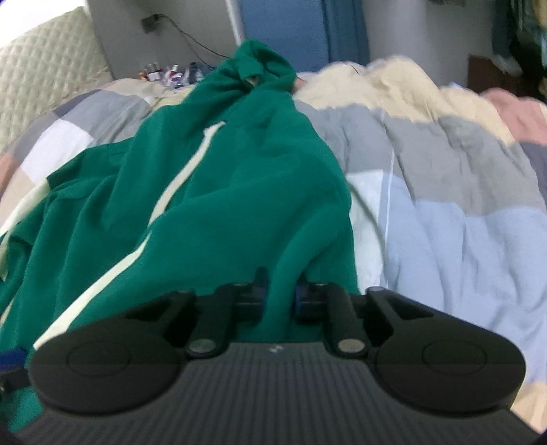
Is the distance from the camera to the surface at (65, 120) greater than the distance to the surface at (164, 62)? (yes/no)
No.
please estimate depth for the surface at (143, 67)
989mm.
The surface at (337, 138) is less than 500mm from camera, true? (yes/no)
Yes.
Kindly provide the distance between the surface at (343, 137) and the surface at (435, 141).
About 122mm, straight-line.
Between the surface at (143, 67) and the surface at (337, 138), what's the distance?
My estimate is 1172mm.
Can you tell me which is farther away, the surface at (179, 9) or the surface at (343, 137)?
The more distant is the surface at (179, 9).
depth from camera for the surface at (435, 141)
It's roughly 266mm from the lens.
